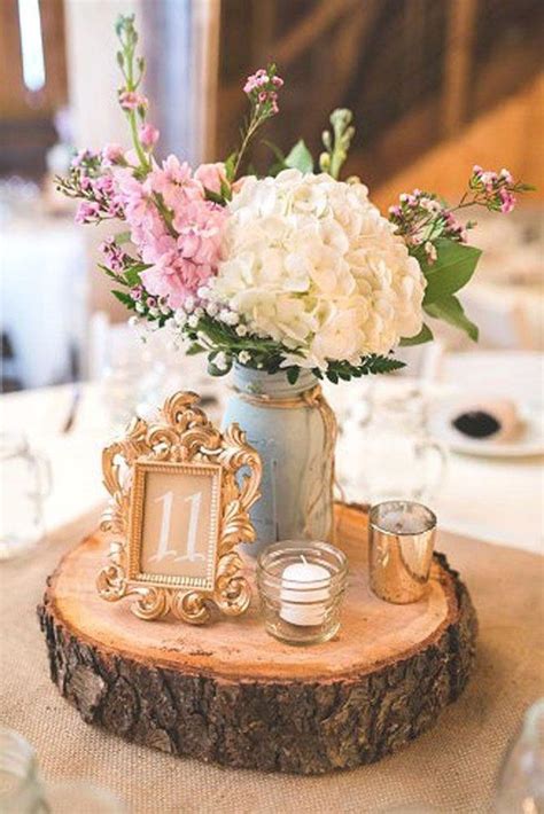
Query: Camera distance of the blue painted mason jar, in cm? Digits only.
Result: 106.2
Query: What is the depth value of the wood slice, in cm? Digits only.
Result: 96.9
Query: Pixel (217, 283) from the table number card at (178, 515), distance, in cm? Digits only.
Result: 17.6
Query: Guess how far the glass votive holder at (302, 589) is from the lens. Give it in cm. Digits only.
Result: 98.3
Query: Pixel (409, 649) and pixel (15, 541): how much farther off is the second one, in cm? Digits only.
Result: 26.2
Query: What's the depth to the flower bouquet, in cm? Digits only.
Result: 94.6
